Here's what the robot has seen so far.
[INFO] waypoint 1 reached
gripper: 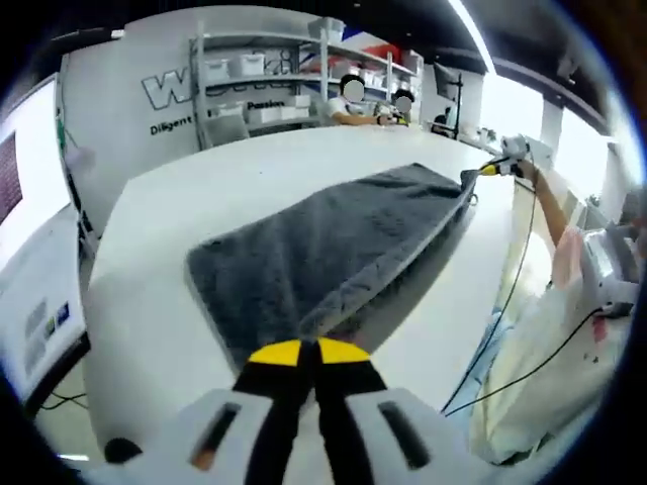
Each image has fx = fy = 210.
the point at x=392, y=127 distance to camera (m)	1.505
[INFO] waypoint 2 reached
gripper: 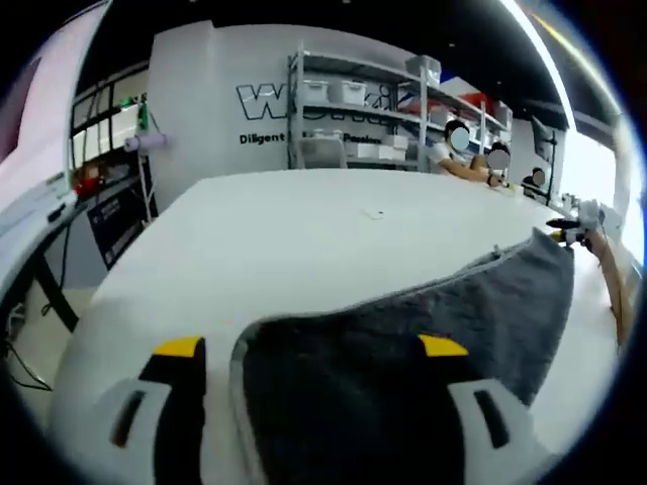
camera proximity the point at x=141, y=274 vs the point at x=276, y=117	point at x=141, y=274
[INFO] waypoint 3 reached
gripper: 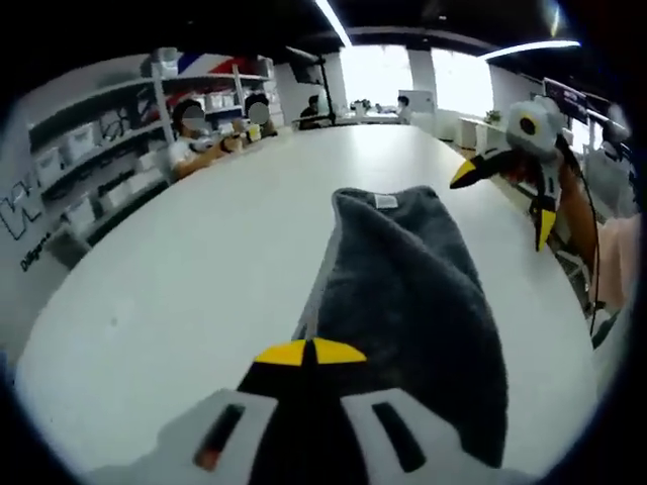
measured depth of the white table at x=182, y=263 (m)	0.272
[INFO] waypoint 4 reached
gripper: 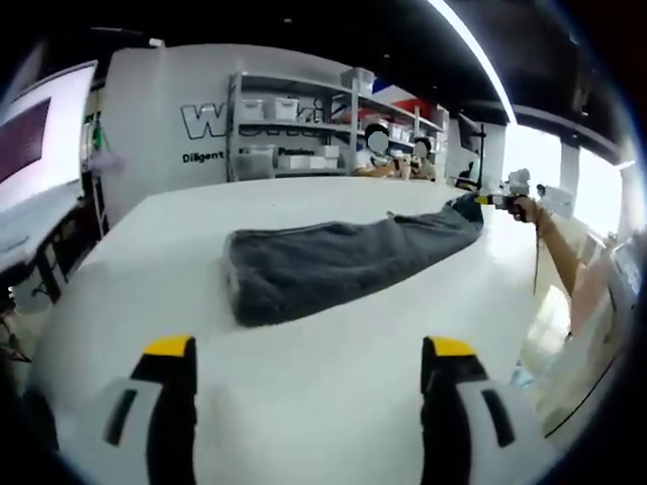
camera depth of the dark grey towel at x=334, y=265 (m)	0.258
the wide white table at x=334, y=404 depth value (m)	0.113
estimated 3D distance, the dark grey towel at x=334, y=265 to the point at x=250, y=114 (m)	2.217
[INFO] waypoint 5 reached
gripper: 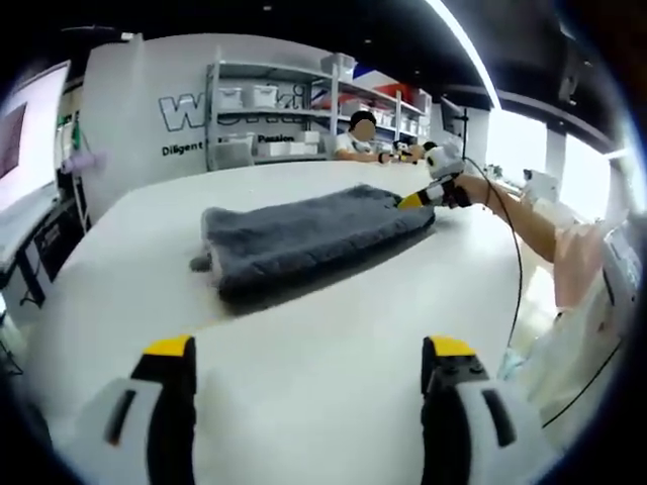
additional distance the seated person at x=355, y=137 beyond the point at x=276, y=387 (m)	1.597
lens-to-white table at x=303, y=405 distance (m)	0.105
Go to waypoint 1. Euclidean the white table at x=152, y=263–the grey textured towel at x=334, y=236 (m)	0.303
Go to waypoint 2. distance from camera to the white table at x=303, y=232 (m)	0.329
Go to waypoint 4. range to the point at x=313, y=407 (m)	0.111
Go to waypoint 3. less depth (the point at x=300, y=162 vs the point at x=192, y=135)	point at x=300, y=162
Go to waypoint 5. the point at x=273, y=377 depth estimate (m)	0.123
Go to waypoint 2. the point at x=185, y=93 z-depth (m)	1.544
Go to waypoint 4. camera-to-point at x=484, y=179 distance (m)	2.751
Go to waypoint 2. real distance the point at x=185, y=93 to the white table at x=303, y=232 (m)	2.476
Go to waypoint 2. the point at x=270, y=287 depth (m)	0.213
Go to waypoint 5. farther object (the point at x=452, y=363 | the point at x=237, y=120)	point at x=237, y=120
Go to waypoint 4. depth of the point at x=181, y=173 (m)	2.079
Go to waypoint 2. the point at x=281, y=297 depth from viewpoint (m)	0.199
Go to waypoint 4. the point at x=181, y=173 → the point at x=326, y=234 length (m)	2.553
